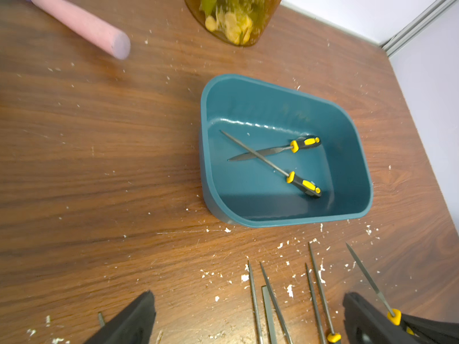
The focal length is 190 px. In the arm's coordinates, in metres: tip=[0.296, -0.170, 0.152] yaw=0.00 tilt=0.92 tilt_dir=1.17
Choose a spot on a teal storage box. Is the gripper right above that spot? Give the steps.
Teal storage box: pixel (266, 113)
Where the gripper would land: (190, 279)
Gap right in the image ≈ 0.083 m
Gap up in the image ≈ 0.207 m
Image right, in the arm's axes = (cos(yaw), sin(yaw)) = (cos(0.00), sin(0.00)) = (1.000, 0.000)
Image up, in the arm's axes = (-sin(yaw), cos(yaw)) = (0.000, 1.000)
Move = gap right * image right + gap up * image up = 0.083 * (1.000, 0.000) + 0.207 * (0.000, 1.000) = (0.083, 0.207) m
Target = tip + move = (0.296, -0.170) + (0.083, 0.207) = (0.379, 0.037) m
Length of the move = sqrt(0.083^2 + 0.207^2) = 0.223 m
Lined up (within 0.02 m)? 0.223 >= 0.02, so no
